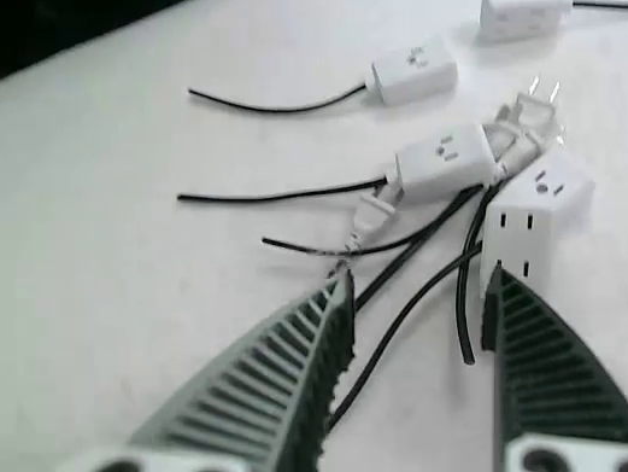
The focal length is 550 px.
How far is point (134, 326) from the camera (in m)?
0.27
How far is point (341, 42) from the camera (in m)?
0.33
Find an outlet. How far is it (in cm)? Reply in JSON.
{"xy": [453, 161], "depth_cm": 27.8}
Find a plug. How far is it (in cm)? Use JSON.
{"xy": [416, 73], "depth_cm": 30.7}
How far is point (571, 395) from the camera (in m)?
0.09
